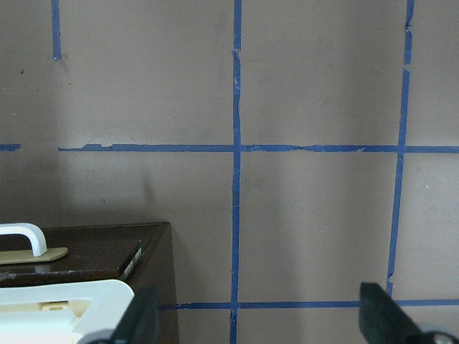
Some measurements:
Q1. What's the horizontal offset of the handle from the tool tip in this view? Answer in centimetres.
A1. 23 cm left.

